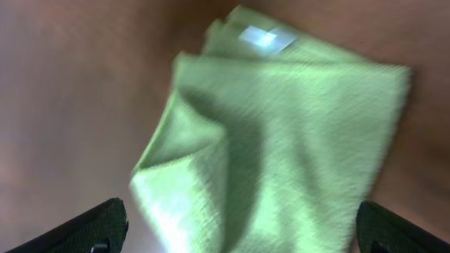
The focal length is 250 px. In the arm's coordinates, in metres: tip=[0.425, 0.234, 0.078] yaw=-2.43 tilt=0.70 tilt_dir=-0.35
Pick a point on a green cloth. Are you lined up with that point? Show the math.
Green cloth: at (257, 169)
Where the gripper would land, going straight down: (282, 198)
Offset right in the image: about -0.018 m
Offset up in the image: about 0.019 m
Image right, in the arm's axes = (cos(yaw), sin(yaw)) = (cos(-2.43), sin(-2.43)) = (-0.757, -0.653)
Image up, in the arm's axes = (-sin(yaw), cos(yaw)) = (0.653, -0.757)
Move = offset right * image right + offset up * image up = -0.018 * (-0.757, -0.653) + 0.019 * (0.653, -0.757) = (0.026, -0.003) m
New position = tip + move = (0.425, 0.234) + (0.026, -0.003) = (0.451, 0.231) m
Length of the move = sqrt(0.026^2 + (-0.003)^2) = 0.026 m
Lined up (within 0.02 m)? 0.026 >= 0.02, so no
